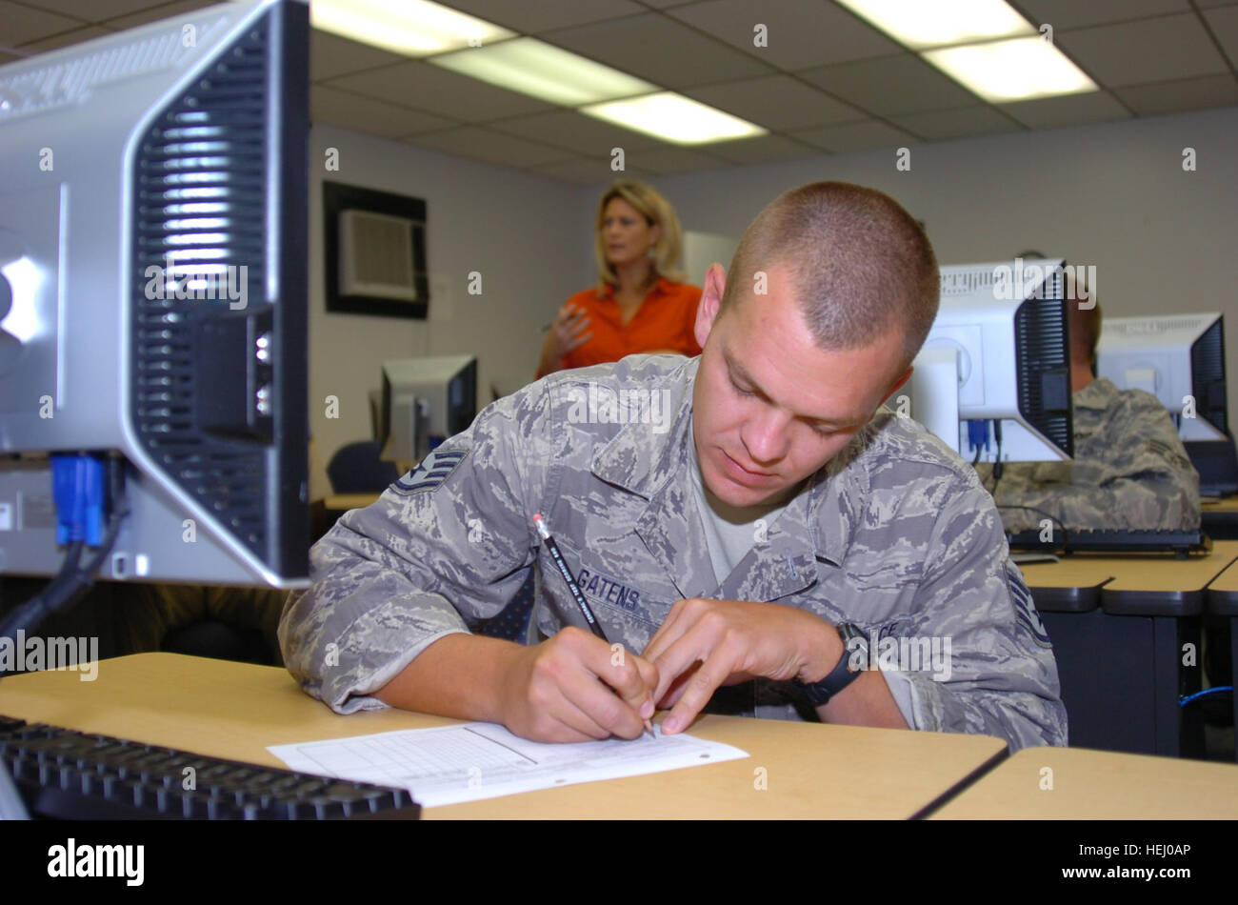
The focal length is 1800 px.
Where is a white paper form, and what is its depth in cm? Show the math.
Pixel: (493, 760)
Edge pixels: (267, 749), (746, 756)
Size in the image = sqrt((746 - 267)**2 + (756 - 749)**2) = 479 px
Physical size ~ 32.2 cm
Depth = focal length * physical size / size in the image = 1800 * 32.2 / 479 = 121.0 cm
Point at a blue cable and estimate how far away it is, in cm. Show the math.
Pixel: (79, 498)
Edge pixels: (75, 453), (88, 546)
Size in the image = sqrt((88 - 75)**2 + (546 - 453)**2) = 94 px
Physical size ~ 5.5 cm
Depth = focal length * physical size / size in the image = 1800 * 5.5 / 94 = 105.3 cm
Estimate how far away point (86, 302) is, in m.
1.042
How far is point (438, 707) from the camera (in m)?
1.333
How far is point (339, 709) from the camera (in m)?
1.353
